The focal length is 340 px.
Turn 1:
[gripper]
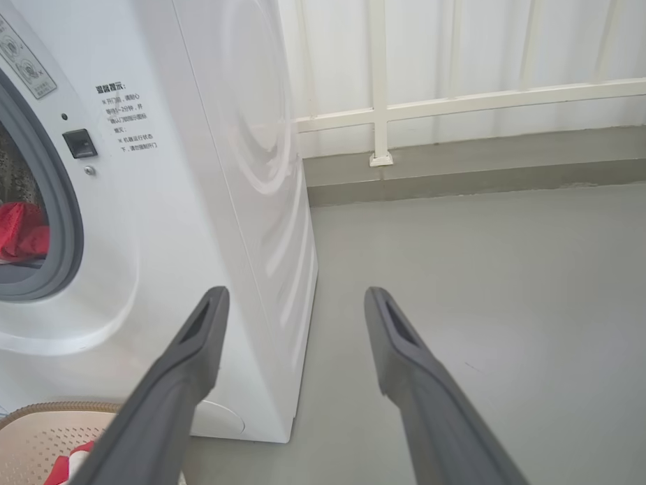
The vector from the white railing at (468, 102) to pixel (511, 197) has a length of 12.5 in.
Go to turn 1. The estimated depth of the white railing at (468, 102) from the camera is 44.1 in.
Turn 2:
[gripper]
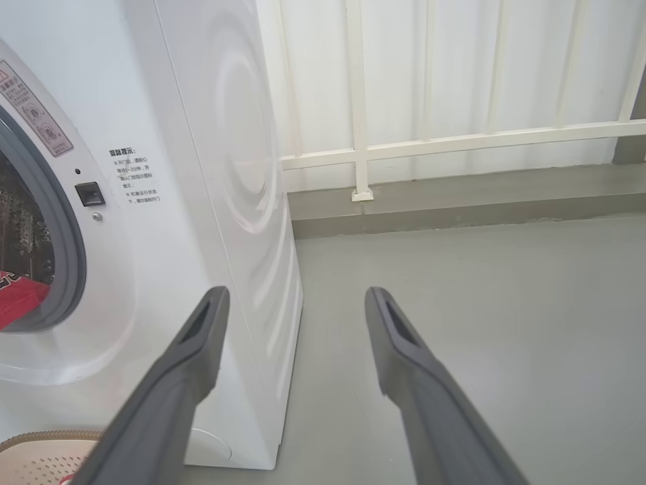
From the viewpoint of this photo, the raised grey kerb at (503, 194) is 46.3 in away.
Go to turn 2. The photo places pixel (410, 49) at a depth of 44.4 in.
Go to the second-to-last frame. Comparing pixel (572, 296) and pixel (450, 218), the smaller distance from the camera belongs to pixel (572, 296).
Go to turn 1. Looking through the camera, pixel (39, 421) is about 17.2 in away.
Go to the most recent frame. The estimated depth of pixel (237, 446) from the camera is 18.0 in.
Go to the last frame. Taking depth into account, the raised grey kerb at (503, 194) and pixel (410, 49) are 21.2 in apart.
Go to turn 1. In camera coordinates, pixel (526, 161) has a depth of 42.5 in.
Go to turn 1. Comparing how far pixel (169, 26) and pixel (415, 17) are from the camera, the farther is pixel (415, 17).
